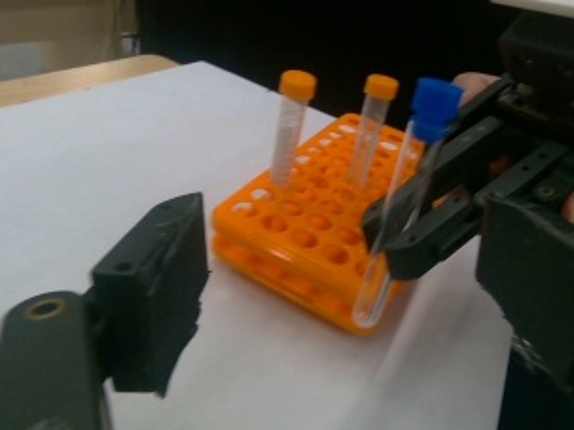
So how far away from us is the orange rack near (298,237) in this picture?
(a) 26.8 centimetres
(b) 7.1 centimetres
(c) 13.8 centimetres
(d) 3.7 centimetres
(a) 26.8 centimetres
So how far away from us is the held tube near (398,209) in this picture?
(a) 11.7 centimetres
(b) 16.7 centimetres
(b) 16.7 centimetres
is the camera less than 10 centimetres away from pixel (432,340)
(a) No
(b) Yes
(a) No
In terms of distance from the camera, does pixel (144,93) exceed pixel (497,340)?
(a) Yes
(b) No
(a) Yes
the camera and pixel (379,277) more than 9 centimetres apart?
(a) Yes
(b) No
(a) Yes
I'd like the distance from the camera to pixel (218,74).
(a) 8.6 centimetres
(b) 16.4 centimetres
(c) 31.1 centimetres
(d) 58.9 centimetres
(d) 58.9 centimetres
